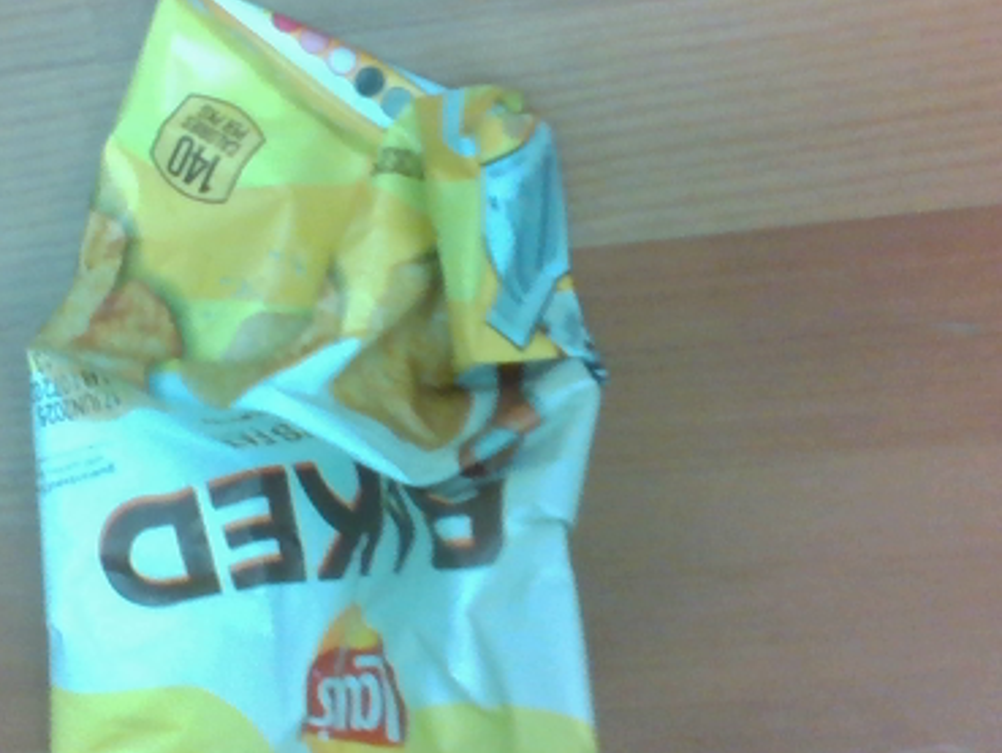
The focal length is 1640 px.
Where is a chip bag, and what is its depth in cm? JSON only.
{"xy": [316, 599], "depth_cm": 26.5}
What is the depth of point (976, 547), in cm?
28.6
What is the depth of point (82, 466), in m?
0.273
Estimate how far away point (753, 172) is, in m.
0.281
